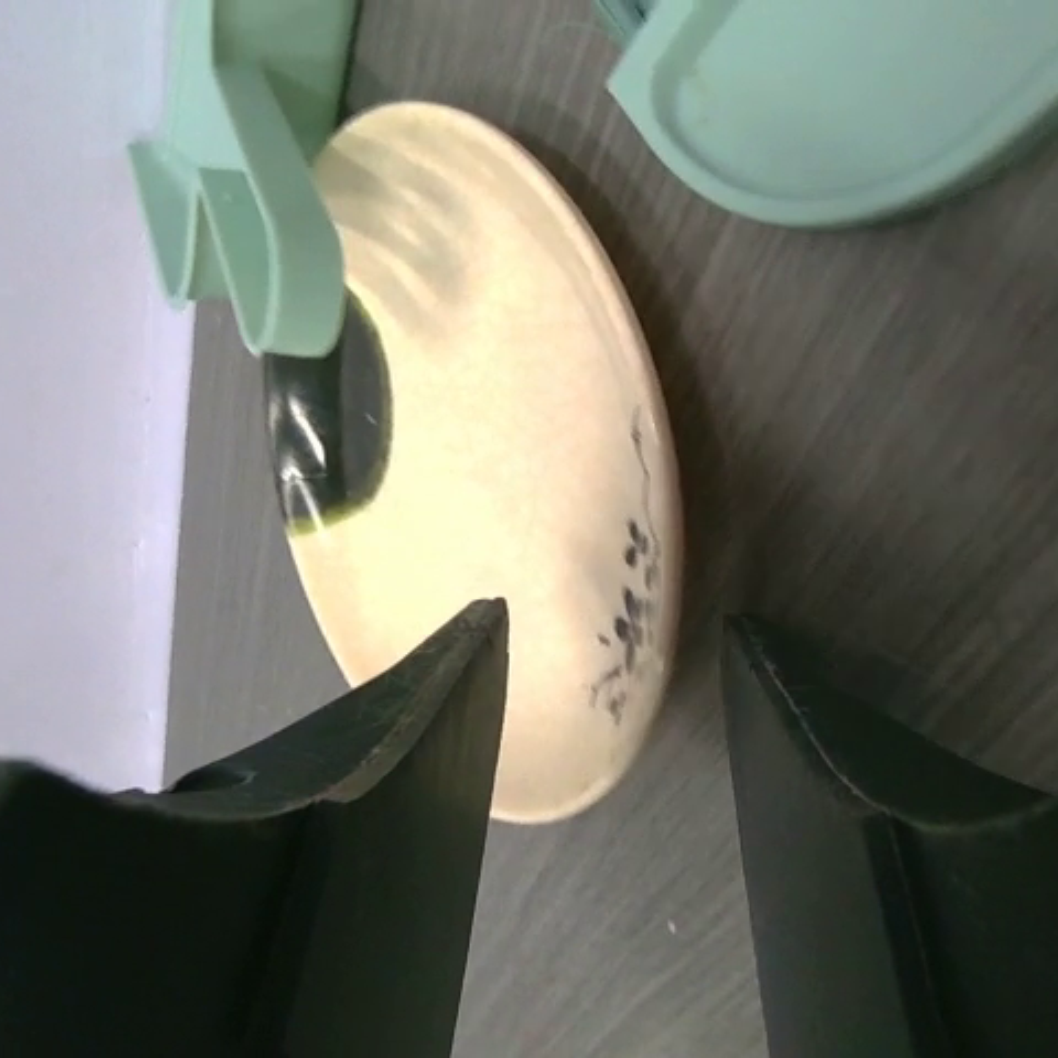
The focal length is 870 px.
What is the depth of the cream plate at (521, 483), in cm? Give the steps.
Actual size ≈ 14.2 cm
Edge pixels: (432, 106), (522, 821)
Size in pixels = √((522 − 432)² + (821 − 106)²) = 721 px
Distance = focal length × actual size ÷ size in pixels = 870 × 14.2 ÷ 721 = 17.1 cm
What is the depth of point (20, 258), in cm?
29.8
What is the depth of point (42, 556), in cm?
39.2
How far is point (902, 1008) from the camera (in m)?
0.062
